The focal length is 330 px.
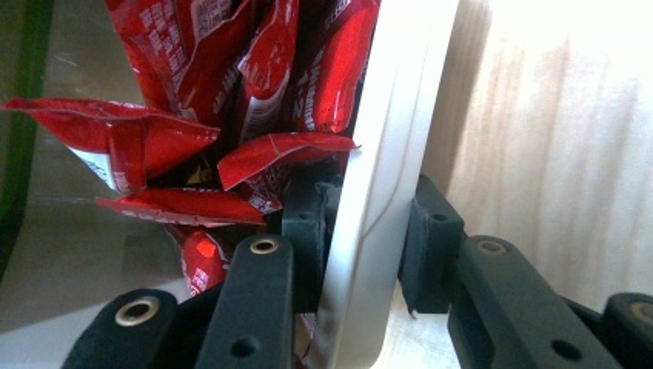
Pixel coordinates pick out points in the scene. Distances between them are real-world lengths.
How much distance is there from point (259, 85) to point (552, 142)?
84 millimetres

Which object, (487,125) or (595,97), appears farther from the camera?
(487,125)

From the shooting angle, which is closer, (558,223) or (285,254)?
(285,254)

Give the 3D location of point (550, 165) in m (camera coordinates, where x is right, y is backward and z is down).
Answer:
(0.065, -0.096, -0.005)

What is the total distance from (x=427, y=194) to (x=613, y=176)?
0.048 meters

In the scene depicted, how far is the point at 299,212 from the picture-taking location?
79 mm

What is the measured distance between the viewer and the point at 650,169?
0.080 meters

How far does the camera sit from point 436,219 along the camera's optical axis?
0.244ft

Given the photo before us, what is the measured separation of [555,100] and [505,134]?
0.63 inches

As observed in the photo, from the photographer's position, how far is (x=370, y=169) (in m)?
0.076

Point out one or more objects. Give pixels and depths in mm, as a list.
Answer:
- red packets [254,76]: 83 mm

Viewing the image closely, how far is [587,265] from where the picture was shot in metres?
0.088

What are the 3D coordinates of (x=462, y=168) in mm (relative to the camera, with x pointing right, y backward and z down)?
(49, -117, -5)

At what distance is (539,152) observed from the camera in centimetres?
9.8

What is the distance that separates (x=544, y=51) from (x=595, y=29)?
12mm

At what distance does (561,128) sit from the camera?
0.094 m

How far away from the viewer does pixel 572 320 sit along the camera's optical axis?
0.171 ft

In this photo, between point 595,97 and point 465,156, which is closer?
point 595,97
